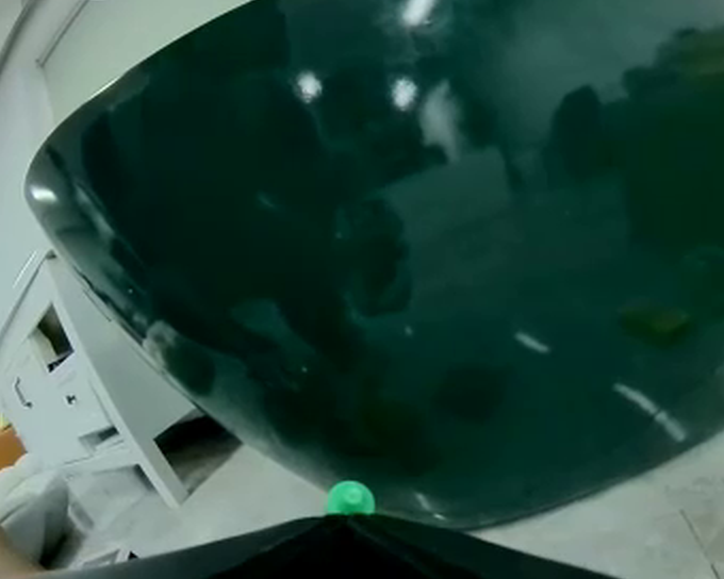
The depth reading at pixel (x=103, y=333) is sixty-eight centimetres.
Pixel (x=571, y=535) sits twenty-six centimetres from the camera.
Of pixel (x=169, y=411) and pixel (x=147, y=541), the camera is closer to pixel (x=147, y=541).
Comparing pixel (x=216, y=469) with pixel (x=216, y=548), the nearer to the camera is pixel (x=216, y=548).
